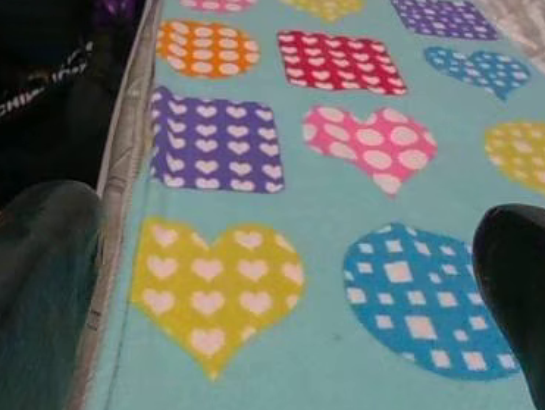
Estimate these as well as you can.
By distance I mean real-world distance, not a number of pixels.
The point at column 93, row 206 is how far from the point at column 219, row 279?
about 295 mm
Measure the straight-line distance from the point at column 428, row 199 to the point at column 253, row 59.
about 264 mm
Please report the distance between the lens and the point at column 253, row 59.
about 648 mm
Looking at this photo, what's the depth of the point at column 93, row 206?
about 96 mm
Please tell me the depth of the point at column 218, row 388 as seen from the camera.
about 324 mm
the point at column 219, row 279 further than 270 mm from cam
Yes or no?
yes
